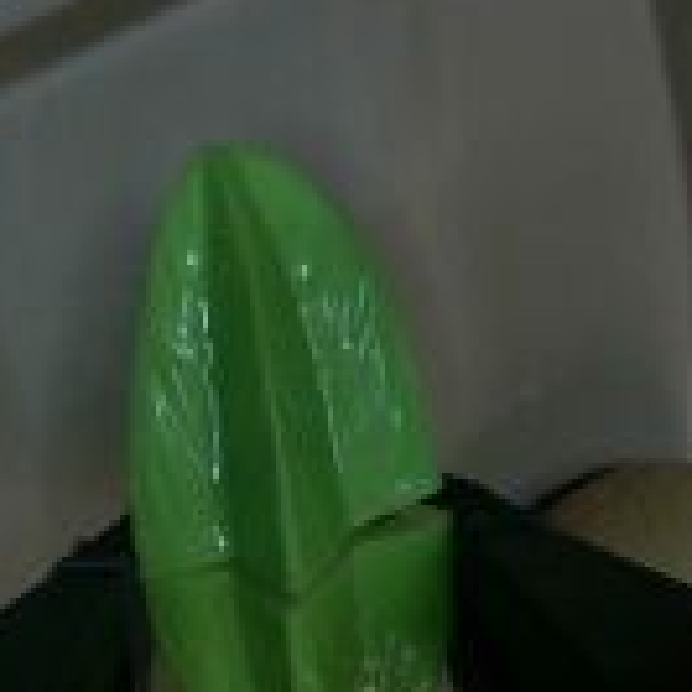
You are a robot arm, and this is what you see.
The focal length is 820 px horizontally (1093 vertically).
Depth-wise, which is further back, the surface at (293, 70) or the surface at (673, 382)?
the surface at (673, 382)
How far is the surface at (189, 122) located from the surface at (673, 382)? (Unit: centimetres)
13 cm
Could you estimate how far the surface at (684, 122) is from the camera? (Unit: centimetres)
20 cm
